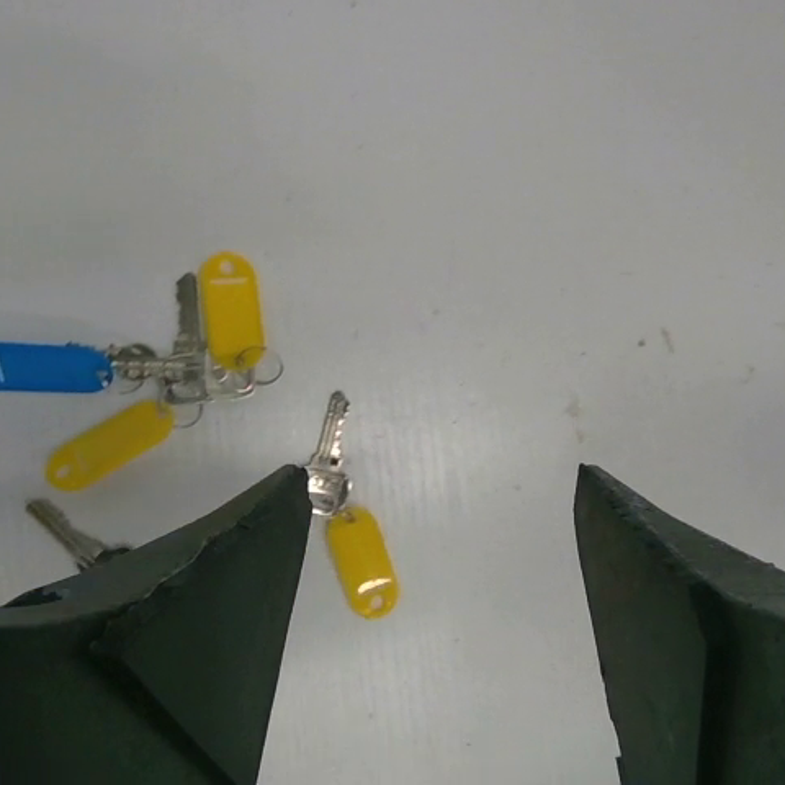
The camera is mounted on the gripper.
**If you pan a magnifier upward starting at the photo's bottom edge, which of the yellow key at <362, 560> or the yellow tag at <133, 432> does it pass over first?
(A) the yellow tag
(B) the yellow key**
(B) the yellow key

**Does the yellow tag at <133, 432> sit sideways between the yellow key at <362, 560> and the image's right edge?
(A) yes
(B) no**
(B) no

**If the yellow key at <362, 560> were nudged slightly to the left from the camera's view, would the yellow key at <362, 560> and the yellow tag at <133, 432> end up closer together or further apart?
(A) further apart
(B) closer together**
(B) closer together

